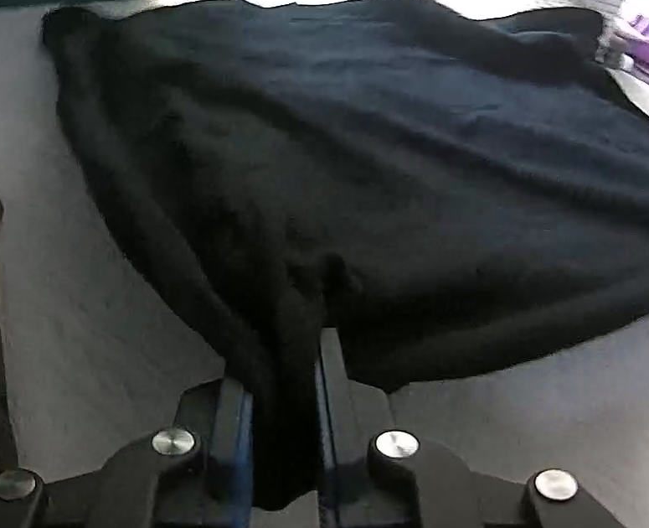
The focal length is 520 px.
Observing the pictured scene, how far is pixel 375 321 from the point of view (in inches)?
7.92

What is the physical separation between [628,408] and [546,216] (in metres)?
0.117

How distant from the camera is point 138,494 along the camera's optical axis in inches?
2.65

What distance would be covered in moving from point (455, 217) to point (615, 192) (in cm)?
13.3

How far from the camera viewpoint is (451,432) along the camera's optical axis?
201 mm

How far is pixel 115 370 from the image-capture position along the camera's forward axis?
0.186 metres

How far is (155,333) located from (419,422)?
112 millimetres

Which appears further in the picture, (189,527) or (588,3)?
(588,3)

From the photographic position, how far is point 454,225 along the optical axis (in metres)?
0.248

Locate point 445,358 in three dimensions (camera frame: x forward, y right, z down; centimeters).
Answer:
(20.5, 4.9, 3.9)

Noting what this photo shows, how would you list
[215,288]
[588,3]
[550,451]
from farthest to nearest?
[588,3] → [550,451] → [215,288]

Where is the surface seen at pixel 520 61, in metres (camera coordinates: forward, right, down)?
(0.391, 0.169, -0.166)

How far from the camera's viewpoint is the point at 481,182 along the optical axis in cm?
28.4

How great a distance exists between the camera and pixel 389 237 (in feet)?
0.757

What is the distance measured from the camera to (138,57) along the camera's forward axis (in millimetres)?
275

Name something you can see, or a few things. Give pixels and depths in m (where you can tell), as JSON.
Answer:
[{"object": "white-covered table", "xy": [139, 297]}, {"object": "black garment", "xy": [399, 171], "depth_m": 0.266}]

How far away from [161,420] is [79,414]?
3.1 centimetres
